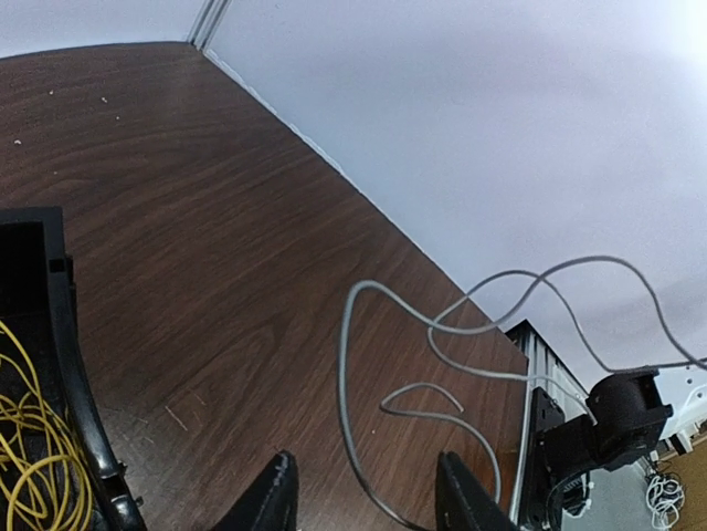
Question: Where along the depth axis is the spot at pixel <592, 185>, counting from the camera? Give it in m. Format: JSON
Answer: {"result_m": 0.402}

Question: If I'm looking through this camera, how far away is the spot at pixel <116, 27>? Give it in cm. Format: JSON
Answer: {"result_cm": 35.5}

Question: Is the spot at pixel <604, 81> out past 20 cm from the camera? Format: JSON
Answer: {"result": true}

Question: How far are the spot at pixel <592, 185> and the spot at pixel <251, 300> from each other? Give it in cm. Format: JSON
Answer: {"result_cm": 42.0}

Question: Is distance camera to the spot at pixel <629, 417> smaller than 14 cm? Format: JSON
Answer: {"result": false}

